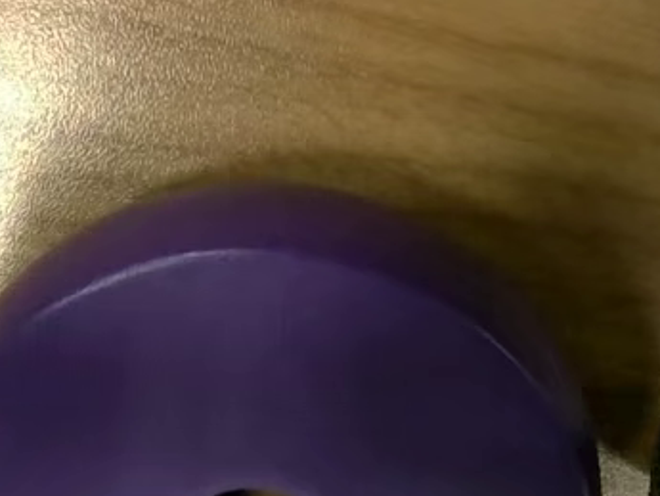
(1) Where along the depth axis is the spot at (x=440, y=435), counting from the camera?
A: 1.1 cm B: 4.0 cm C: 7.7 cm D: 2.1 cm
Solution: C
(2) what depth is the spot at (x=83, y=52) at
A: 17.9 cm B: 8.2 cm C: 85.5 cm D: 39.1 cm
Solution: B
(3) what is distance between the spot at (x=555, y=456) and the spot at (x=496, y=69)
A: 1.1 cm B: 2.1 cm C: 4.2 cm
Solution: C
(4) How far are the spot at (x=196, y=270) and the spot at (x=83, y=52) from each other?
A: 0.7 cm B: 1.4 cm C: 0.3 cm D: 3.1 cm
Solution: D
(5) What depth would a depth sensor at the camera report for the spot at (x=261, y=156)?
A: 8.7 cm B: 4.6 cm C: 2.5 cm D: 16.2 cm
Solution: A
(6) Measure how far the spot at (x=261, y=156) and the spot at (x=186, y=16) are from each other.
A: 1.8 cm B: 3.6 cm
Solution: A
